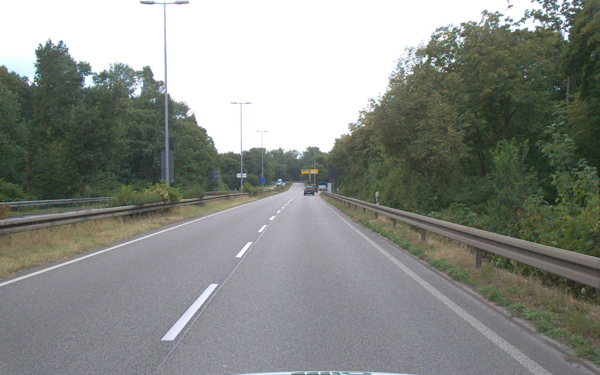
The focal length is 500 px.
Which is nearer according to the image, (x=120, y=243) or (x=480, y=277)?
(x=480, y=277)

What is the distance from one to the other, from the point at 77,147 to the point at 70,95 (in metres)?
4.65

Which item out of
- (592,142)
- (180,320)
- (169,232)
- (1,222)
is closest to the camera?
(180,320)

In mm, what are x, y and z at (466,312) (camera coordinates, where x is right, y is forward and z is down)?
(1999, 6242, 1514)

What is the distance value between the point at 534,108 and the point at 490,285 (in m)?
23.7

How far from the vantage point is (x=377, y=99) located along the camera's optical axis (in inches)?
1109

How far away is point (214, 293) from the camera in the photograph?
7288mm

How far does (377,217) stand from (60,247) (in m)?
12.8

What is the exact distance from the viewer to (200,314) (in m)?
6.12

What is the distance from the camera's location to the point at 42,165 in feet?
140

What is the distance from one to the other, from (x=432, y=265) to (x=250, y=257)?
3.86 meters

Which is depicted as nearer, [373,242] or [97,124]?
[373,242]

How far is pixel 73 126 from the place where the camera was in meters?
43.2

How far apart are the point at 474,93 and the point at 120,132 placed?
111ft

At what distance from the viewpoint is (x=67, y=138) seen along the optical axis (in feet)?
159

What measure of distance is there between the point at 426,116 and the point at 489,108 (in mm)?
8219

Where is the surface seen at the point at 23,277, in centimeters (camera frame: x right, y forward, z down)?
(-468, 840, 147)

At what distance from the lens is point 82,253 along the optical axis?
36.6 ft

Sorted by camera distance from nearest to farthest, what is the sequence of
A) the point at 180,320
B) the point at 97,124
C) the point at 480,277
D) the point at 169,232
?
the point at 180,320
the point at 480,277
the point at 169,232
the point at 97,124

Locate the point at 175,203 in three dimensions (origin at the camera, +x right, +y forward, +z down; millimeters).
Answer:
(-6159, 24077, 889)

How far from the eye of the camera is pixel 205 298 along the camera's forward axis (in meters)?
6.96

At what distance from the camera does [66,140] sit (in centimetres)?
4861

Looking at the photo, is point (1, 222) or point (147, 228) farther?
point (147, 228)
